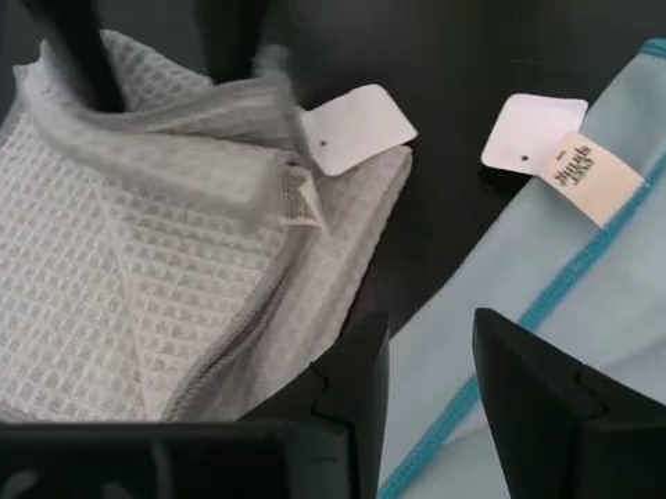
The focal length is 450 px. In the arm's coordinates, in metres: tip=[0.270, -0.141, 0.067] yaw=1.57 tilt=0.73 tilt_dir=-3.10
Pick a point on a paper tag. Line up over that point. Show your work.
Paper tag: pixel (355, 128)
Where the gripper would land: (427, 366)
Offset right in the image: about -0.030 m
Offset up in the image: about 0.112 m
Image right, in the arm's axes = (cos(yaw), sin(yaw)) = (cos(1.57), sin(1.57)) = (0.001, 1.000)
Image up, in the arm's axes = (-sin(yaw), cos(yaw)) = (-1.000, 0.001)
Move = offset right * image right + offset up * image up = -0.030 * (0.001, 1.000) + 0.112 * (-1.000, 0.001) = (-0.112, -0.030) m
New position = tip + move = (0.270, -0.141) + (-0.112, -0.030) = (0.158, -0.171) m
Distance to move = sqrt((-0.112)^2 + (-0.030)^2) = 0.116 m
Lined up already (within 0.02 m)? 0.116 >= 0.02, so no
